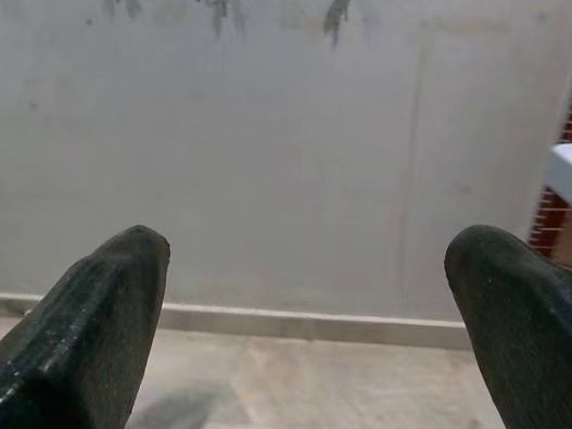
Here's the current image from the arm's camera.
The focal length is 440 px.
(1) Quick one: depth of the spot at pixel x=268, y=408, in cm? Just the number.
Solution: 104.9
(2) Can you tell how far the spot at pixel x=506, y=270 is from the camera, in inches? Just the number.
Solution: 3.2
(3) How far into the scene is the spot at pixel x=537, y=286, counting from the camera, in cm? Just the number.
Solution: 7.4
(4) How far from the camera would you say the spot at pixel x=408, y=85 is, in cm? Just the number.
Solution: 91.5
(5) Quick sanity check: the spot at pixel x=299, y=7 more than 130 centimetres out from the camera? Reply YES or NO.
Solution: NO
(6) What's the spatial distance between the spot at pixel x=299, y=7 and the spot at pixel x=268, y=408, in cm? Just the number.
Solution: 89.0
